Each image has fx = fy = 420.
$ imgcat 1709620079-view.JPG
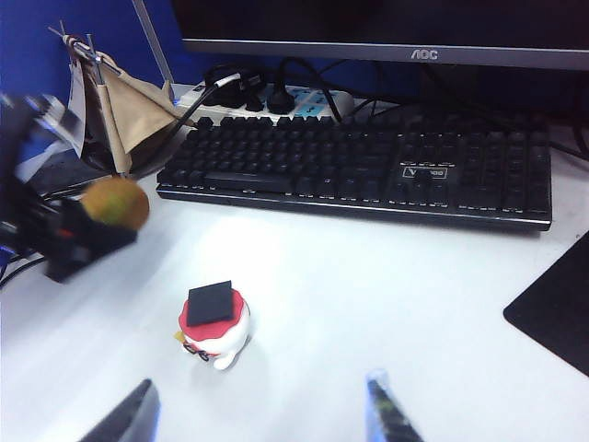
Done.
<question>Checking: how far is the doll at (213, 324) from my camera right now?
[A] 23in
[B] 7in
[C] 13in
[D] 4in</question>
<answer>[C] 13in</answer>
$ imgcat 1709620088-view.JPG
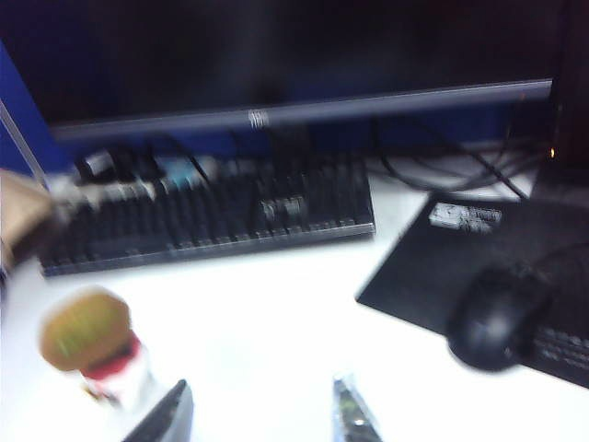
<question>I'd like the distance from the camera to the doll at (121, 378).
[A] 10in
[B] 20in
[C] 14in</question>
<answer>[C] 14in</answer>
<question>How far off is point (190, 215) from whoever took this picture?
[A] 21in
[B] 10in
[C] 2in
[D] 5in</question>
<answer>[A] 21in</answer>
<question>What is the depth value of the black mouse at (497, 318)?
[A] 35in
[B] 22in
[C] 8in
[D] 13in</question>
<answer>[D] 13in</answer>
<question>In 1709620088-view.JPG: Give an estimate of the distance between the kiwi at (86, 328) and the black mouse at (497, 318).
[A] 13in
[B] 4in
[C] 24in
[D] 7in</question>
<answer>[A] 13in</answer>
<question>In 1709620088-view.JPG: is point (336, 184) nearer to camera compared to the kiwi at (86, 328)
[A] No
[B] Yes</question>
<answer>[A] No</answer>
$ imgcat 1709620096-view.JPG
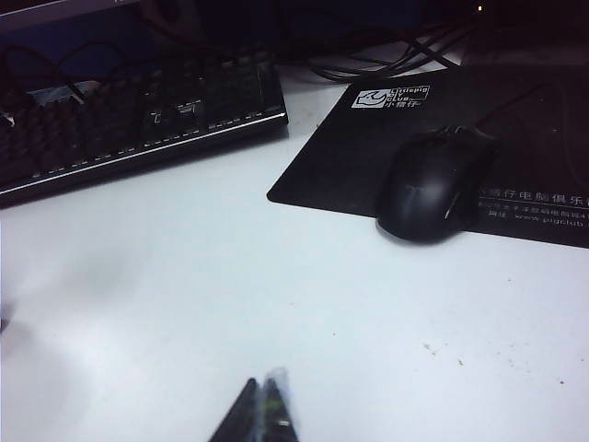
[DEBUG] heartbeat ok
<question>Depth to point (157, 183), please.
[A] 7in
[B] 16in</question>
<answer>[B] 16in</answer>
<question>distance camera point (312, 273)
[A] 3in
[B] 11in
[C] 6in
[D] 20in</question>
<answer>[B] 11in</answer>
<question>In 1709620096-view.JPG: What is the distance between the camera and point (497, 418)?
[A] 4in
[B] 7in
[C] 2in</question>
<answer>[B] 7in</answer>
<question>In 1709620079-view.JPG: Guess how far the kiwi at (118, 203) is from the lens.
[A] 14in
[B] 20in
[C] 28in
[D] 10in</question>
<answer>[A] 14in</answer>
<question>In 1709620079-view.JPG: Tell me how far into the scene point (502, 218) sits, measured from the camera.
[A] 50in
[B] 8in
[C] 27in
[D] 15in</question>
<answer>[D] 15in</answer>
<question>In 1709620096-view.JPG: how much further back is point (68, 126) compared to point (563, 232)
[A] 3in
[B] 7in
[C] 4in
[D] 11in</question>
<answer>[B] 7in</answer>
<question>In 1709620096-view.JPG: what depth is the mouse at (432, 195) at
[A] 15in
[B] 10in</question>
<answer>[B] 10in</answer>
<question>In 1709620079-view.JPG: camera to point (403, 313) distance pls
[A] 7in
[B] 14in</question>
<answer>[B] 14in</answer>
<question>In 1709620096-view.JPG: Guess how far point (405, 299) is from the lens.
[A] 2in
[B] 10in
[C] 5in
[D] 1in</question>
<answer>[B] 10in</answer>
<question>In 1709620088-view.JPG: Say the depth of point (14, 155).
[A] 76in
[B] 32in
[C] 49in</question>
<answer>[B] 32in</answer>
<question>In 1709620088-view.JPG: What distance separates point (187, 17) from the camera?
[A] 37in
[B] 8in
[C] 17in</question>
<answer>[C] 17in</answer>
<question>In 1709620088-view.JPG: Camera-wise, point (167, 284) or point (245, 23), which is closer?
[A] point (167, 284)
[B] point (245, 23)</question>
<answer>[B] point (245, 23)</answer>
